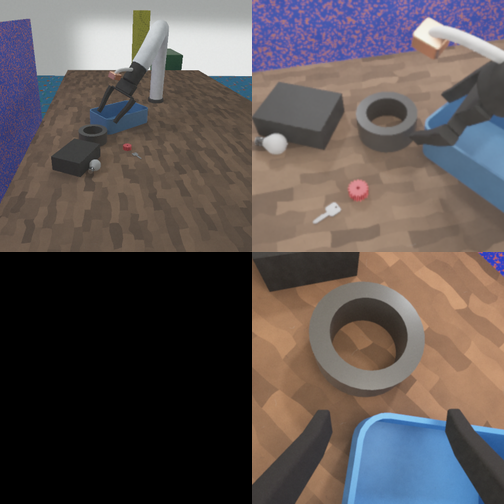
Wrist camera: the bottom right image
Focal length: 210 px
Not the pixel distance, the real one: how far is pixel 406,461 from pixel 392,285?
Straight line: 21.8 cm.
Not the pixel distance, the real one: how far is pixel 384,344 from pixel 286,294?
Straight line: 12.6 cm.
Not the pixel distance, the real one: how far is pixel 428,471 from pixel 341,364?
Straight line: 14.8 cm.
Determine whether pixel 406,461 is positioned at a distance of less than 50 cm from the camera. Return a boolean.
True
